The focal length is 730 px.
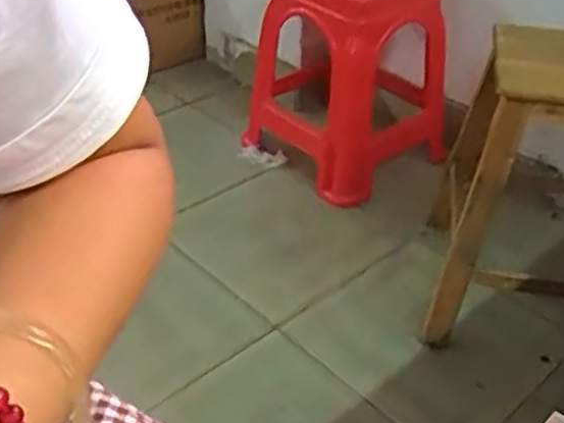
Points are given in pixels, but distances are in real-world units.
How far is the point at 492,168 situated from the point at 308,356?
45.0 centimetres

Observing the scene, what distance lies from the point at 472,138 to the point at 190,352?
0.63m

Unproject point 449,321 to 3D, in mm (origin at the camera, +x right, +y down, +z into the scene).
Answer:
(291, 191, 1262)

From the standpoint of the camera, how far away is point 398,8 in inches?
56.70

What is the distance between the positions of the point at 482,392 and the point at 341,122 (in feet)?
2.08

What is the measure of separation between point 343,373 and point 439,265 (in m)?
0.38

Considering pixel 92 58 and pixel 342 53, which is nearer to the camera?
pixel 92 58

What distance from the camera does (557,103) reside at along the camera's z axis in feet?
3.51

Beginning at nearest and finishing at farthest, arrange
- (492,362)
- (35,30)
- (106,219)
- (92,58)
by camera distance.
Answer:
(35,30)
(92,58)
(106,219)
(492,362)

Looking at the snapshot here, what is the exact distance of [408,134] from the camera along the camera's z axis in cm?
175.5

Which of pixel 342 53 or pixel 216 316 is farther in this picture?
pixel 342 53

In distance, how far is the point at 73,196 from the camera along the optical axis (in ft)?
1.06

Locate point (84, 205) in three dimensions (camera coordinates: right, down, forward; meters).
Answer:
(-0.086, -0.003, 0.324)

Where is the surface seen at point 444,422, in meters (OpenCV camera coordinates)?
(0.258, 0.336, 1.164)

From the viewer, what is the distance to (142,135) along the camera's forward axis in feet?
1.17

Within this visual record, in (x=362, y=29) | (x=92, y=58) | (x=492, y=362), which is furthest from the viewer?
(x=362, y=29)

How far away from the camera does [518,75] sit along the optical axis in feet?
3.73

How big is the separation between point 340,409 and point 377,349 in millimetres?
135

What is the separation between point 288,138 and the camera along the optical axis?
5.522 feet

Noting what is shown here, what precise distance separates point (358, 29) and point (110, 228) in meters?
1.24

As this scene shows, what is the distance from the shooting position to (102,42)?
0.29m

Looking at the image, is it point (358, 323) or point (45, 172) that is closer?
point (45, 172)

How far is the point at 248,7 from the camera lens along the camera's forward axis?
190.0cm
